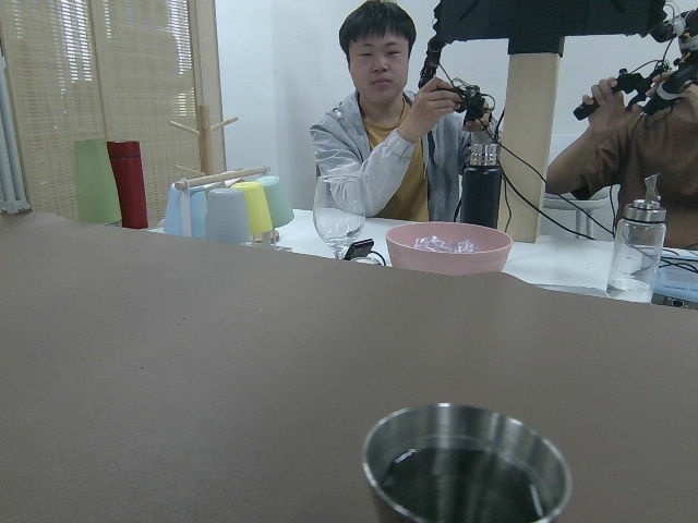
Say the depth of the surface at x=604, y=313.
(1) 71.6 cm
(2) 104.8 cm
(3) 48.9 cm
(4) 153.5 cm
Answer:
(3) 48.9 cm
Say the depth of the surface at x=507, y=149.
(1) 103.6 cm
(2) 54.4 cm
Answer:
(1) 103.6 cm
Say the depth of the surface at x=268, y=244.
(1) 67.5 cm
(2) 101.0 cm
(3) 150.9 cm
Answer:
(2) 101.0 cm
